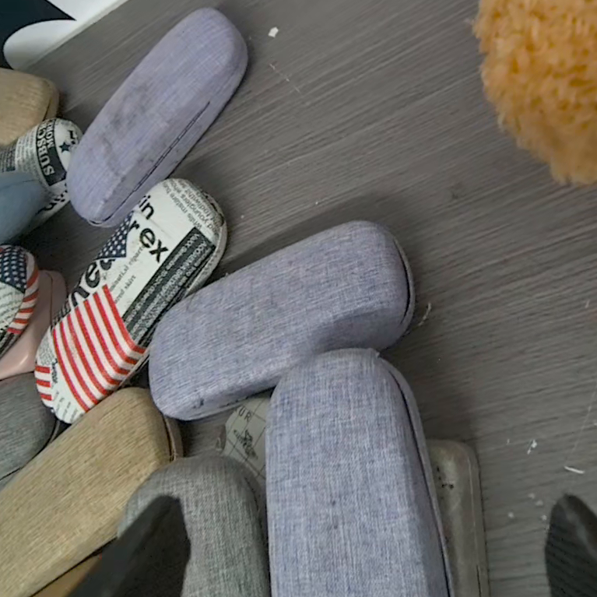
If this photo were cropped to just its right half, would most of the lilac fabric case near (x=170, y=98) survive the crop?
no
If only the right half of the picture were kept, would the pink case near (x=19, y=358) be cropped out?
yes
